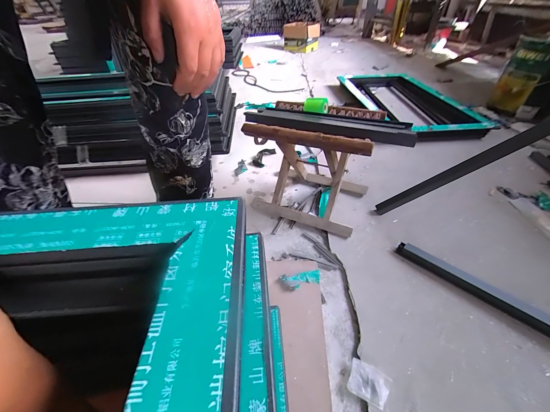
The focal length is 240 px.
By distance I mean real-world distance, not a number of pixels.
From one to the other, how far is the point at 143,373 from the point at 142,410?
0.014 metres

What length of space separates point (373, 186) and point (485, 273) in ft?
1.381

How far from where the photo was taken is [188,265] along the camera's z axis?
0.509 feet

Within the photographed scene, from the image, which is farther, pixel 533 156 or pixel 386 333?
pixel 533 156

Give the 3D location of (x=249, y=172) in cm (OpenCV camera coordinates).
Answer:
(-10.0, -13.2, 93.2)

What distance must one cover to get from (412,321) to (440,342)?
5.5 centimetres

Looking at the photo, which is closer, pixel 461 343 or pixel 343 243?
pixel 461 343

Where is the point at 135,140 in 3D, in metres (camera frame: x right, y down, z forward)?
(-0.492, -0.232, 0.847)

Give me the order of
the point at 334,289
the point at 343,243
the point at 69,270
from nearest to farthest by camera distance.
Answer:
the point at 69,270, the point at 334,289, the point at 343,243

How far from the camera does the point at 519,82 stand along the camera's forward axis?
1.195 metres

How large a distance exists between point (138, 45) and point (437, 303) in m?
0.708

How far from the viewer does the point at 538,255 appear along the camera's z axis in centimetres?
62.4

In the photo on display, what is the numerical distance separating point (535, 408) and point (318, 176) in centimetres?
69.9

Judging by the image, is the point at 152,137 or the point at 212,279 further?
the point at 152,137

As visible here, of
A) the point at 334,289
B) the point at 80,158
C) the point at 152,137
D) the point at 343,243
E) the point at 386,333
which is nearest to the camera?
the point at 152,137

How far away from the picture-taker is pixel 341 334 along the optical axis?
1.622 ft

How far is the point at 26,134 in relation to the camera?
387 millimetres

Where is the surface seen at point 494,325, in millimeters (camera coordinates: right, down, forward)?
(449, 243, 490)

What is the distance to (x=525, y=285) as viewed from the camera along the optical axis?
1.958 ft

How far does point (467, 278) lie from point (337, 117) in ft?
1.575

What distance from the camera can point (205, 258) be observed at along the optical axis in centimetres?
16.0

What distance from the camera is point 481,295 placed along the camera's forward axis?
0.524 meters

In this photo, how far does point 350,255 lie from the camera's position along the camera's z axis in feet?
2.041
